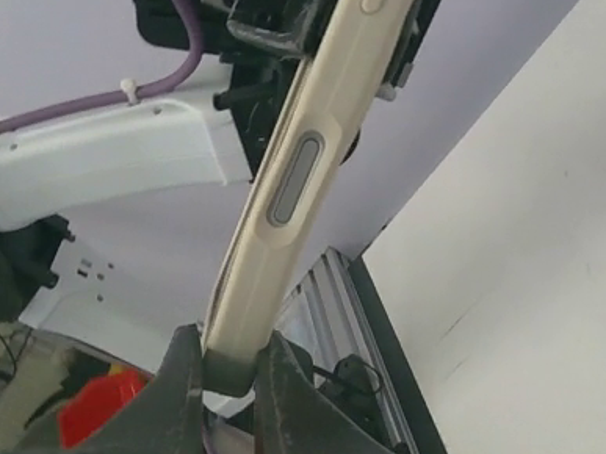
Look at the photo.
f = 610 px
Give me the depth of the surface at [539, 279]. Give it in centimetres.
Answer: Approx. 50.8 cm
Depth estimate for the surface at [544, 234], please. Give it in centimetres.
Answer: Approx. 53.0 cm
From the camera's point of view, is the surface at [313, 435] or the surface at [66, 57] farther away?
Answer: The surface at [66, 57]
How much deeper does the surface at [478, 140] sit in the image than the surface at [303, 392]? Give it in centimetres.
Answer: Approx. 57.7 cm
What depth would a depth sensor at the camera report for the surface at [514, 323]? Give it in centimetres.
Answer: Approx. 50.6 cm
